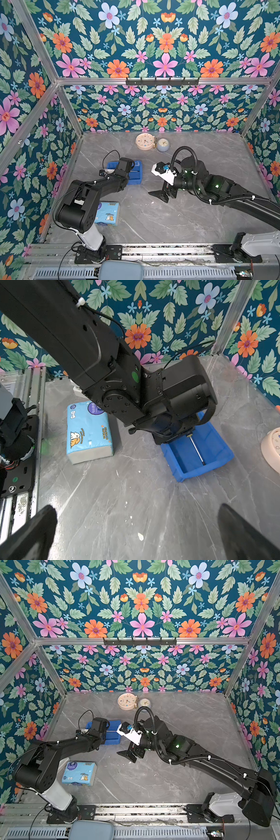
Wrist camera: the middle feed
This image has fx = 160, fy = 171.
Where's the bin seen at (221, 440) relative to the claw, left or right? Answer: right
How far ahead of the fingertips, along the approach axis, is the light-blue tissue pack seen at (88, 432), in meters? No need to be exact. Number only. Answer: 0.26
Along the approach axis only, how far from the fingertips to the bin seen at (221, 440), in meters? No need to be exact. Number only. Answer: 0.24
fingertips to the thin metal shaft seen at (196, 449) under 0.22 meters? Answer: Nope.
